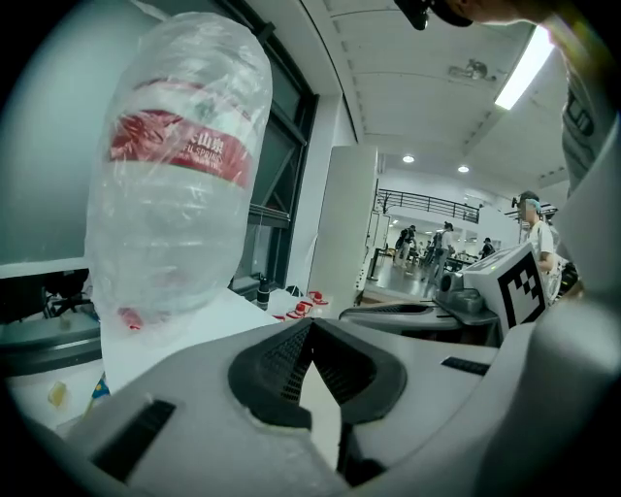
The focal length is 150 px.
Q1. Does the point at <404, 149> appear deeper in the image than the point at <291, 274>? Answer yes or no.
A1. Yes.

Q2. Does the point at <364, 144> appear deeper in the image than the point at <371, 186>? Answer yes or no.
A2. Yes.

Q3. Does the point at <356, 144> appear deeper in the image than the point at <245, 165>? Answer yes or no.
A3. Yes.

Q4. What depth would a depth sensor at the camera report for the point at <245, 167>?
A4. I'd say 0.19m.

Q5. Can you measure the point at <245, 167> to the point at <371, 186>?
A5. That's roughly 1.15m.

